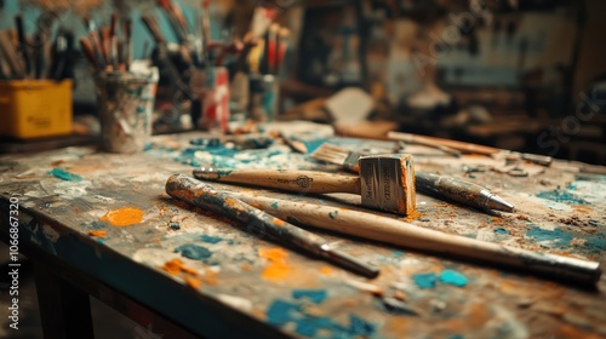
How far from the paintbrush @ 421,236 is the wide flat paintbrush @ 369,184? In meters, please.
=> 0.104 meters.
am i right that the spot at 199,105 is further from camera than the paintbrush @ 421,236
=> Yes.
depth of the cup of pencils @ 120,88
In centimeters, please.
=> 83.0 centimeters.
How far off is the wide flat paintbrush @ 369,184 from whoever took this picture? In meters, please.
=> 0.600 meters.
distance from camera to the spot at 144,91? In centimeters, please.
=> 85.4 centimeters.
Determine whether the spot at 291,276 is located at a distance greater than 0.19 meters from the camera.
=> Yes.
